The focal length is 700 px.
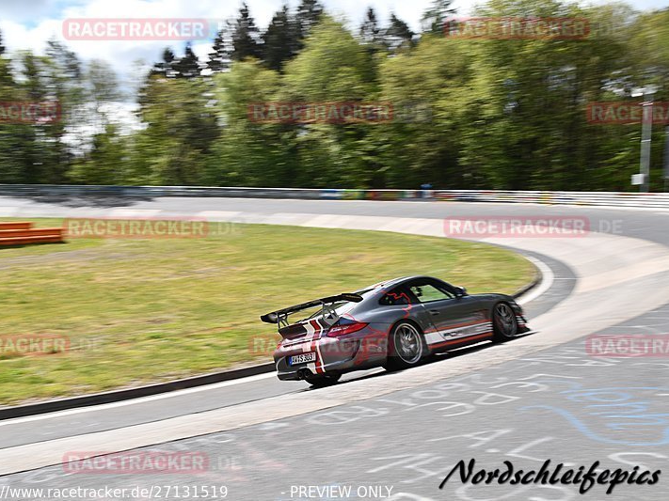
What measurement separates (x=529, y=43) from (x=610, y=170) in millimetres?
11332

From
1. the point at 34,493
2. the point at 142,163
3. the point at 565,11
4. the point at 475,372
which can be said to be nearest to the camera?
the point at 34,493

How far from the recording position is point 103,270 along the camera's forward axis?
20.7m

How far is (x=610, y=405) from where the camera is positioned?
644 centimetres

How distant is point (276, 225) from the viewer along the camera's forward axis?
33.0m

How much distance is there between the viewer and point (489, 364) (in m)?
8.88

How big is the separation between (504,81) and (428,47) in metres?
8.87

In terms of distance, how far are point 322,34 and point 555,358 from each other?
5487 centimetres

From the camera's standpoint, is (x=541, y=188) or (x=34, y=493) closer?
(x=34, y=493)

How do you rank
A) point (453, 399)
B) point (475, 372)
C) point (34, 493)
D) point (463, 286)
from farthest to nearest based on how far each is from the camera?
point (463, 286), point (475, 372), point (453, 399), point (34, 493)

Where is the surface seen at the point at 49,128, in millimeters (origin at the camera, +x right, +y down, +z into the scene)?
(-24070, -10329, 59154)

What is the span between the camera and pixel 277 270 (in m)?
20.7

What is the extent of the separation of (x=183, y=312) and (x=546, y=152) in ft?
142

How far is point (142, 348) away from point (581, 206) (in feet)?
94.1

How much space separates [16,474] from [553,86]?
51.6 m

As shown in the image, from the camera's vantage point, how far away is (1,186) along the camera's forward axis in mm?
42018

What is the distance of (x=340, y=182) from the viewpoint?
57.2m

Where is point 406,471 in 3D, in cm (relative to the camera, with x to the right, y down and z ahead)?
(53, 163, 514)

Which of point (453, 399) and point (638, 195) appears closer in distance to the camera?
point (453, 399)

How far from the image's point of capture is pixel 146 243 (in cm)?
2656

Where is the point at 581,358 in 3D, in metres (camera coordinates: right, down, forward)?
(3.04, 1.33, 8.57)

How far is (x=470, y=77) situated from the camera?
55.1 metres

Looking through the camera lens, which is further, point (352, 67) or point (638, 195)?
point (352, 67)
